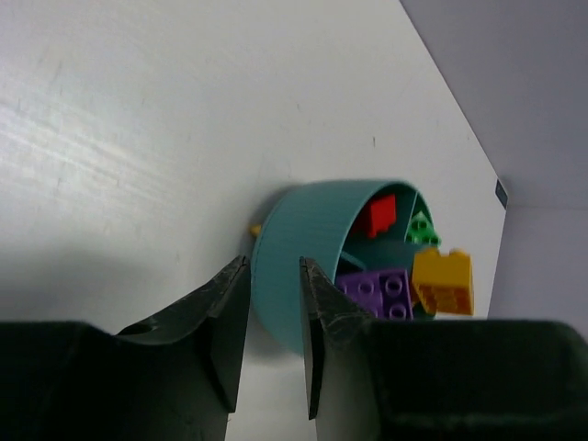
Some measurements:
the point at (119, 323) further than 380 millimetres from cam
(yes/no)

no

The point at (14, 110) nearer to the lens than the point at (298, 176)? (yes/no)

yes

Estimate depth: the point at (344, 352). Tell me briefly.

The depth of the point at (344, 352) is 42 millimetres.

